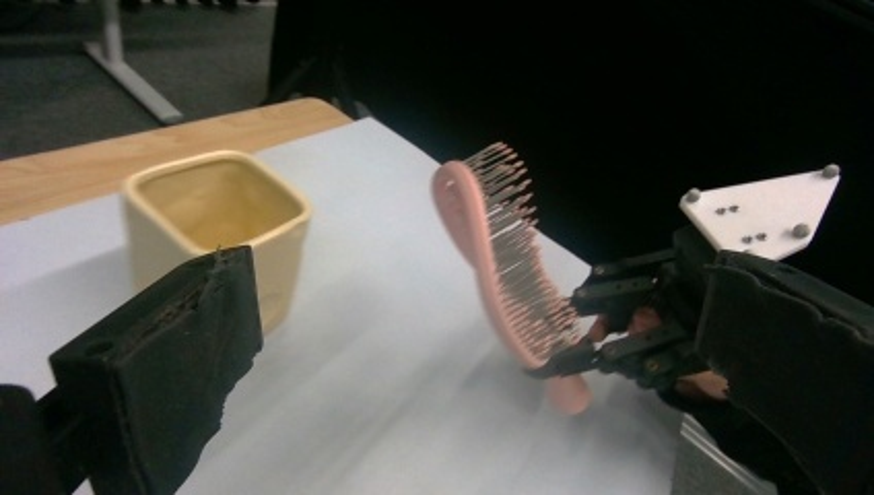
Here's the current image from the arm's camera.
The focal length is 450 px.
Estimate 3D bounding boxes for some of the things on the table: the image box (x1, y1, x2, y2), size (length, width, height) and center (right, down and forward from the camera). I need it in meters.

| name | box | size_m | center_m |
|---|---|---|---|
| yellow square cup | [122, 151, 311, 334] | [0.088, 0.084, 0.111] | [-0.141, 0.011, 0.291] |

